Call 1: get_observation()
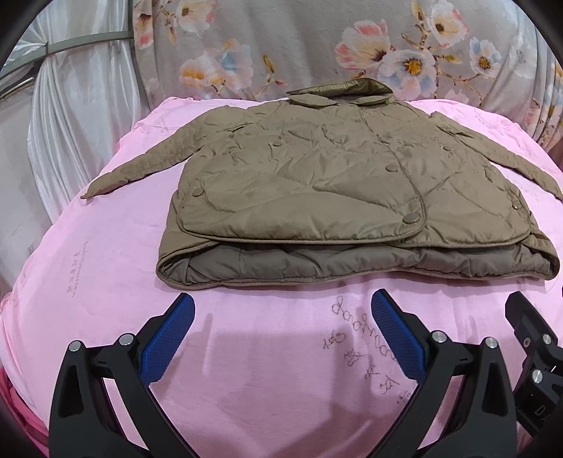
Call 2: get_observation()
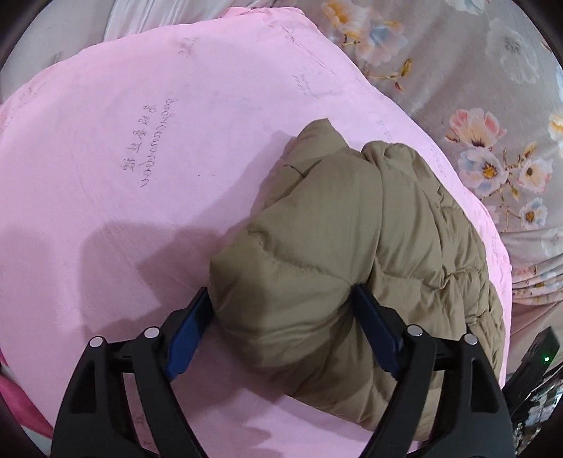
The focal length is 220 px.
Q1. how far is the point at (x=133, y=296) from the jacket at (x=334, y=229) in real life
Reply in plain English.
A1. As the crow flies, the jacket at (x=334, y=229) to the point at (x=133, y=296) is 11.7 cm.

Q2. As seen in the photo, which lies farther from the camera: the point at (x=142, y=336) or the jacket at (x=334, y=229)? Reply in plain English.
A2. Of the point at (x=142, y=336) and the jacket at (x=334, y=229), the one sitting further away is the jacket at (x=334, y=229).

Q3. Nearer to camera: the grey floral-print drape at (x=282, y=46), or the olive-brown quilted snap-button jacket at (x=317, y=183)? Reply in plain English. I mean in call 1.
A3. For the grey floral-print drape at (x=282, y=46) versus the olive-brown quilted snap-button jacket at (x=317, y=183), closer to the camera is the olive-brown quilted snap-button jacket.

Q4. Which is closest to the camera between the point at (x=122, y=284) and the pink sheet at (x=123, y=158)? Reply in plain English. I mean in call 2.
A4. Of the point at (x=122, y=284) and the pink sheet at (x=123, y=158), the one in front from the camera's view is the point at (x=122, y=284).

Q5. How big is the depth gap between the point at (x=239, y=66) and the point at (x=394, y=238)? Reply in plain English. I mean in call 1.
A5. Depth-wise, the point at (x=239, y=66) exceeds the point at (x=394, y=238) by 42.6 cm.

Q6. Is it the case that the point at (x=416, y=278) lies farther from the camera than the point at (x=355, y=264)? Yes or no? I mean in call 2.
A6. yes

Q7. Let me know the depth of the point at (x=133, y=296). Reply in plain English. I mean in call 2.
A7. Along the camera's viewing axis, the point at (x=133, y=296) is 9.8 cm out.

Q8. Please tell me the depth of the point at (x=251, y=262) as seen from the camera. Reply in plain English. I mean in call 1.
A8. From the look of it, the point at (x=251, y=262) is 15.0 cm from the camera.

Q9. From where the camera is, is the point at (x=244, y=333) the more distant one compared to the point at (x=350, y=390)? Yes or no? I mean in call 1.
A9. yes

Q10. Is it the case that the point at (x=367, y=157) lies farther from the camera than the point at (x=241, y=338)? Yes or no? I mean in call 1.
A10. yes

